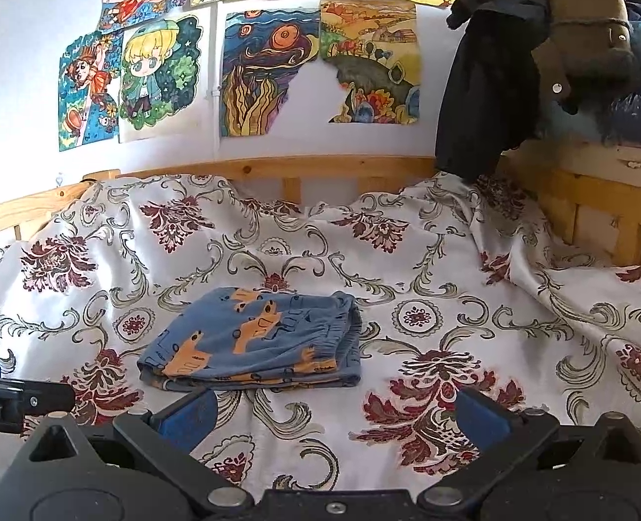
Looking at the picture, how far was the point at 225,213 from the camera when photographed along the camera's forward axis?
0.724m

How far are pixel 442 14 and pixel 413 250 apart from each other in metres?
0.738

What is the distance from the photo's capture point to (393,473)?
22.0cm

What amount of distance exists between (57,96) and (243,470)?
121.9 centimetres

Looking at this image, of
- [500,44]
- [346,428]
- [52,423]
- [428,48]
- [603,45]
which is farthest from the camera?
[428,48]

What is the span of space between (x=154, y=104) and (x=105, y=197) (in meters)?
0.376

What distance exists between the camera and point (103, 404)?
289mm

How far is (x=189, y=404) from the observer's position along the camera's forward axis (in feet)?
0.340

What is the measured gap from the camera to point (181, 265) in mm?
597

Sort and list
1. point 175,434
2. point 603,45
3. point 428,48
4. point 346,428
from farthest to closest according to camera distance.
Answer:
point 428,48, point 603,45, point 346,428, point 175,434

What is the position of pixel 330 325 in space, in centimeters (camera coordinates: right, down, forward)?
(1.0, 6.5, 37.1)

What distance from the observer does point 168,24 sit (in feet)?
2.705

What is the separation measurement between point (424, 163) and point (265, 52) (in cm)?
50.9

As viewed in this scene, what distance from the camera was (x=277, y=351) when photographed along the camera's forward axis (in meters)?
0.344

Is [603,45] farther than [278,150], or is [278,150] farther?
[278,150]

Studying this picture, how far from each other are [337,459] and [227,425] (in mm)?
100

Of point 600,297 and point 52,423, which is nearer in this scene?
point 52,423

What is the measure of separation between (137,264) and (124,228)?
0.098 metres

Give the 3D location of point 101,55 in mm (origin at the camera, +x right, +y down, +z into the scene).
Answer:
(-659, -638, 839)

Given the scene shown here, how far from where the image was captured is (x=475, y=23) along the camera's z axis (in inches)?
18.71

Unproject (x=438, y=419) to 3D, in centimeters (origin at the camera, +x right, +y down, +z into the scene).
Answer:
(9.9, 13.1, 27.6)

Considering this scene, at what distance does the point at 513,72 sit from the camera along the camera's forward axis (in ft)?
1.686

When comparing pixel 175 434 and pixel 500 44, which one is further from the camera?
pixel 500 44
